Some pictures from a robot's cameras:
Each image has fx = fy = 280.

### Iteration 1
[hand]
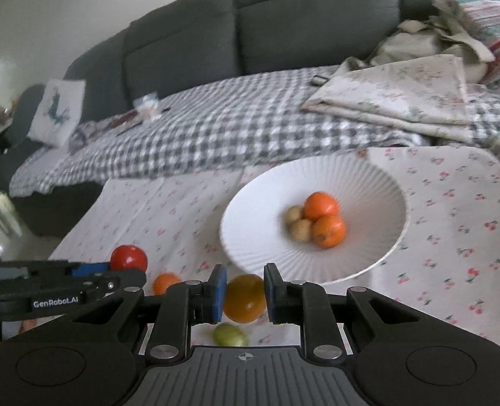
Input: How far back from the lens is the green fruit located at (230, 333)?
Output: 232 millimetres.

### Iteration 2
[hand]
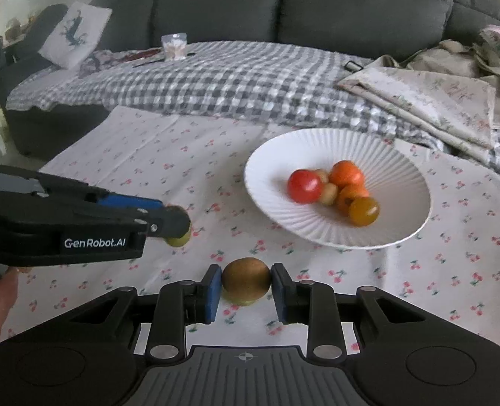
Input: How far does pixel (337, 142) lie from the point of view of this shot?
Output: 366 millimetres.
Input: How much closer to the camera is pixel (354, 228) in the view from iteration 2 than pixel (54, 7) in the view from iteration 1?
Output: 887 millimetres.
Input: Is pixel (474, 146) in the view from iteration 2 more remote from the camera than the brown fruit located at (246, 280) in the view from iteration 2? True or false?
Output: True.
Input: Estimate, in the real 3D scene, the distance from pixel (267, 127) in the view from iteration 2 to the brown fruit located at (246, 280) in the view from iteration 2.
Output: 372 millimetres.
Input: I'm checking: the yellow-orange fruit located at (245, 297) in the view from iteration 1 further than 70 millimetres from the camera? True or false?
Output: True.
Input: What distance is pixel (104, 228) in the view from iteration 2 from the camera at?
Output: 104 millimetres.
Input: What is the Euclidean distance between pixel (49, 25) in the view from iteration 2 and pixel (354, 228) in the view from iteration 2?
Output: 1770 millimetres.
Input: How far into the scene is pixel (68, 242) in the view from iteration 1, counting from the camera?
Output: 495 millimetres.
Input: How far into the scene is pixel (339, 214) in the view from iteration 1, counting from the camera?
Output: 335 millimetres.
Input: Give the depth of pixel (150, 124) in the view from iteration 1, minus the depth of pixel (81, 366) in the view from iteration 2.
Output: 677 millimetres.
